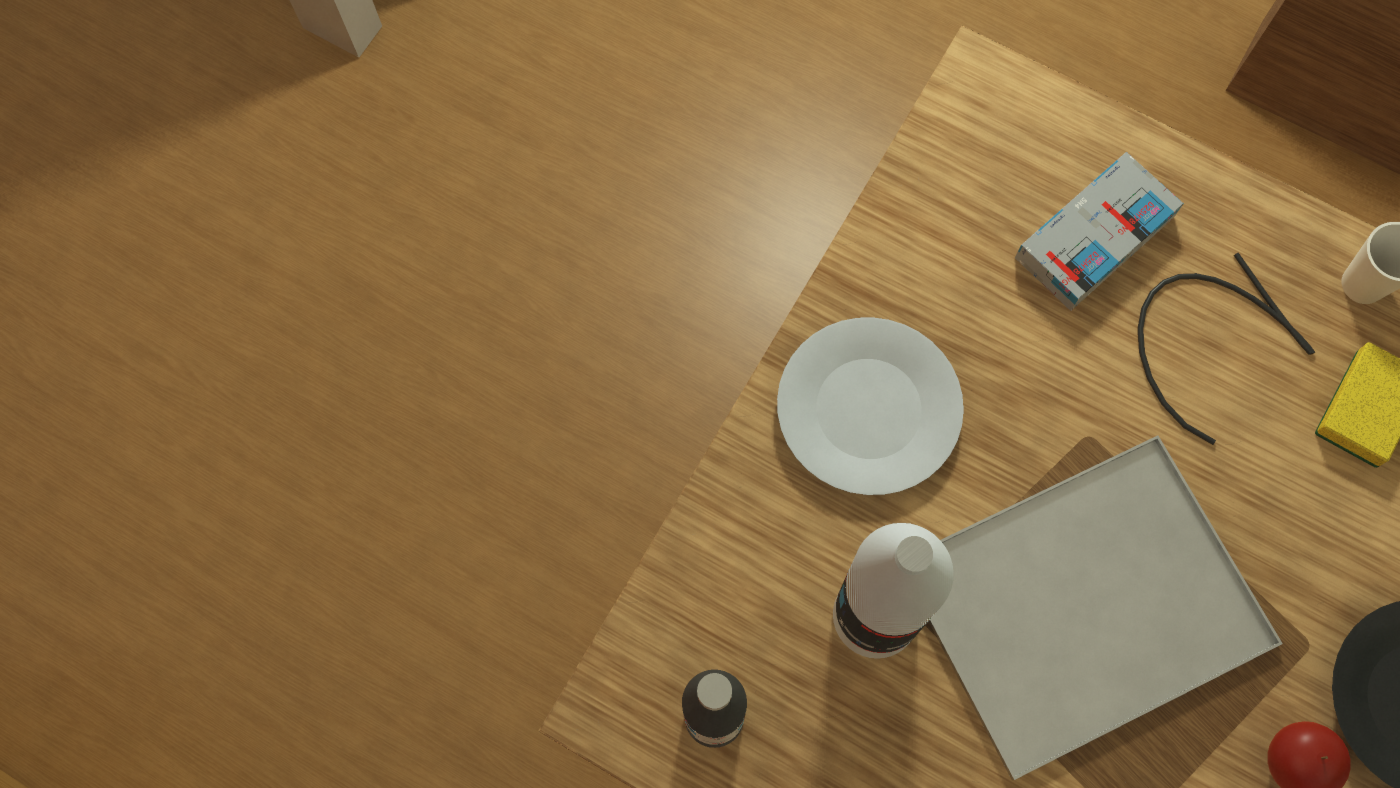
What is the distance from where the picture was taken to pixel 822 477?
1550mm

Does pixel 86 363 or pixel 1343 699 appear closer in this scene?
pixel 1343 699

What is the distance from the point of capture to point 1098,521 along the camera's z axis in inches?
60.95

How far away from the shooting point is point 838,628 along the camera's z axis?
1.497 metres

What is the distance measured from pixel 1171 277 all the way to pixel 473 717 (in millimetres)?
1364

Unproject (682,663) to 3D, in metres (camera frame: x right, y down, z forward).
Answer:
(-0.018, 0.274, 1.510)

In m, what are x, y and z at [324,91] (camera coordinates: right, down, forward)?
(-0.705, -0.568, 2.784)

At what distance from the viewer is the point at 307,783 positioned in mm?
2398

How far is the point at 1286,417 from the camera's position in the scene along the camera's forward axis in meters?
1.584

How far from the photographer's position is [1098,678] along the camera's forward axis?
4.916ft

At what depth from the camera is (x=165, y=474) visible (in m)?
2.559

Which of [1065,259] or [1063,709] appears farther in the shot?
[1065,259]

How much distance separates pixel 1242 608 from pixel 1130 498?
6.14 inches

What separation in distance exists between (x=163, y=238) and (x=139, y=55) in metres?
0.387

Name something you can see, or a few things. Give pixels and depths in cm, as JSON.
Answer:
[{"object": "bottle", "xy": [714, 708], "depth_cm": 126.9}, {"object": "box", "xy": [1098, 231], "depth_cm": 161.3}]

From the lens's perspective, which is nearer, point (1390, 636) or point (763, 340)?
point (1390, 636)

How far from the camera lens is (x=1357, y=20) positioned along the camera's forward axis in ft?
7.973

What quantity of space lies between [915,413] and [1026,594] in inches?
8.72
